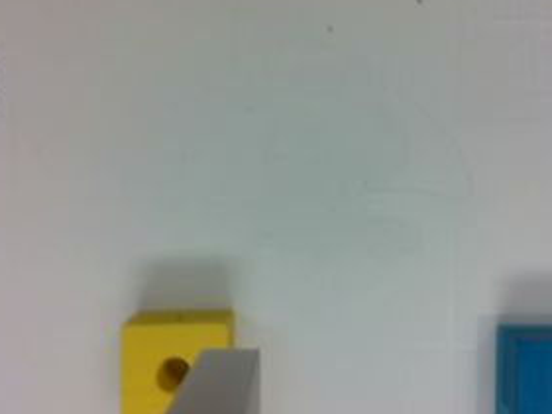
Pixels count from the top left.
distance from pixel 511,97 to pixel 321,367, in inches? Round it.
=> About 7 inches.
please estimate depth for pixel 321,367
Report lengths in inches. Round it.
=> About 12 inches.
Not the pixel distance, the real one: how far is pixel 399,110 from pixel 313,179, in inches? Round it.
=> About 2 inches.
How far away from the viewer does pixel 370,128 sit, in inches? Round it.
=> About 12 inches.
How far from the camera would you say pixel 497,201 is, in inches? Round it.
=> About 12 inches.
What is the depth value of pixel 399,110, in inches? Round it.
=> About 12 inches.
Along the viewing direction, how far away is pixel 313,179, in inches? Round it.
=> About 12 inches.
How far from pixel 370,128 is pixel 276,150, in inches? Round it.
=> About 2 inches.
